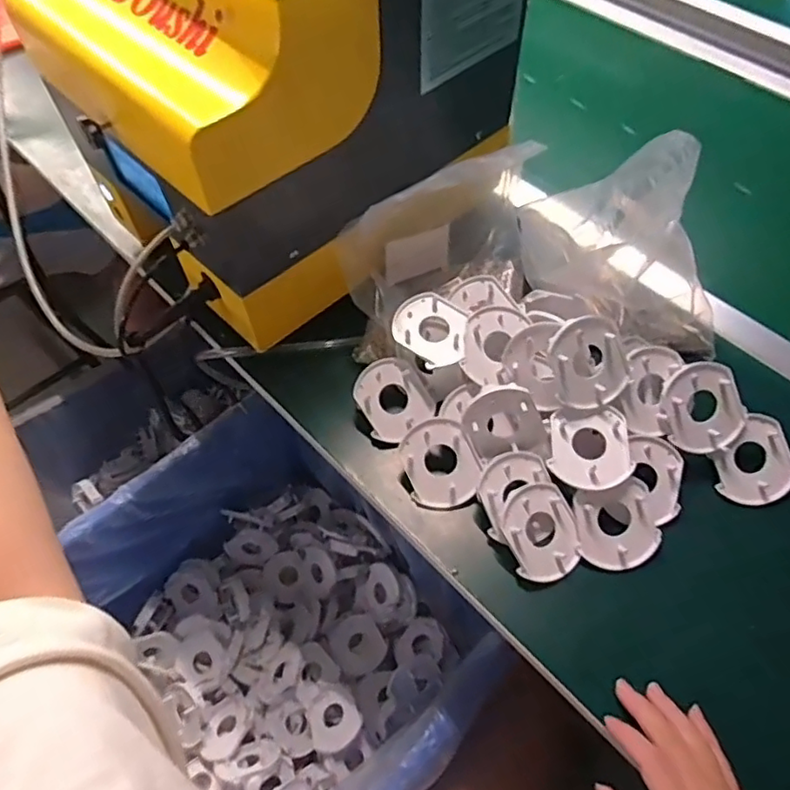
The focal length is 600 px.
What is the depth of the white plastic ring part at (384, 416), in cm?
51.7
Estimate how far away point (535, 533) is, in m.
0.446
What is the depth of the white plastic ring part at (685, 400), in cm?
47.5
